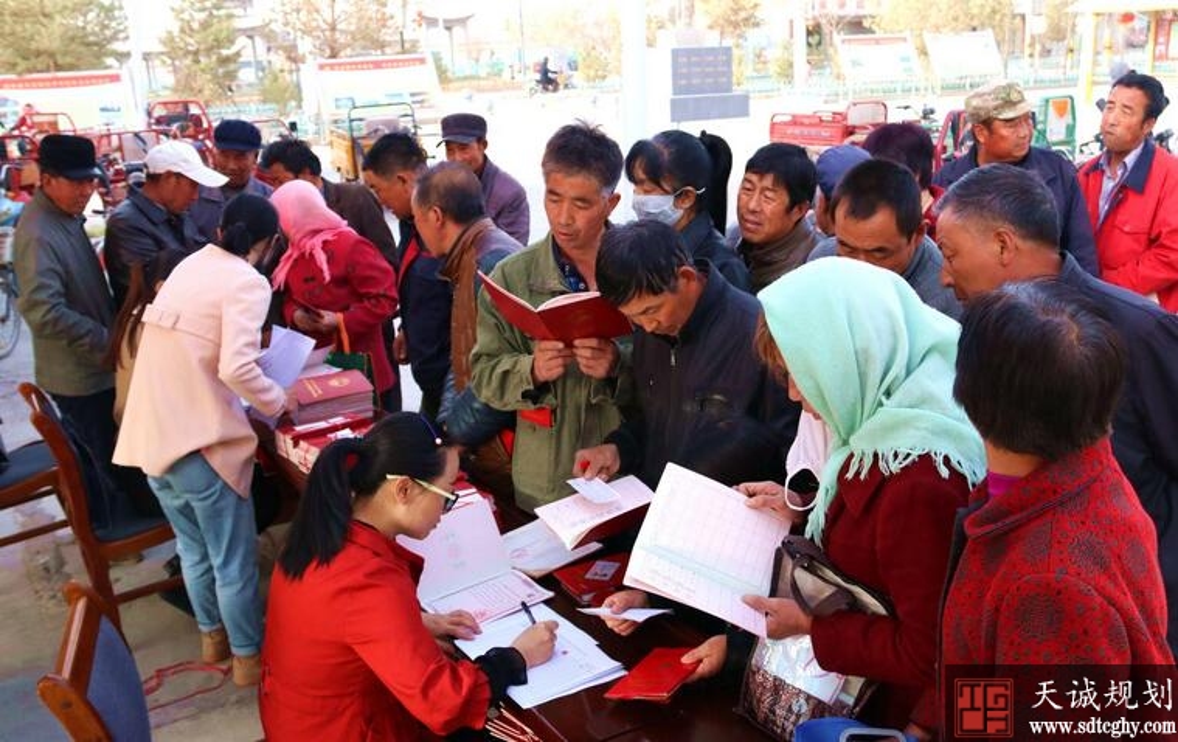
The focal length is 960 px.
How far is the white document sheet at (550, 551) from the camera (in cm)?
207.2
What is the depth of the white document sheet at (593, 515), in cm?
189.4
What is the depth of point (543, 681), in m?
1.685
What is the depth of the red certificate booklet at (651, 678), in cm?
155.2
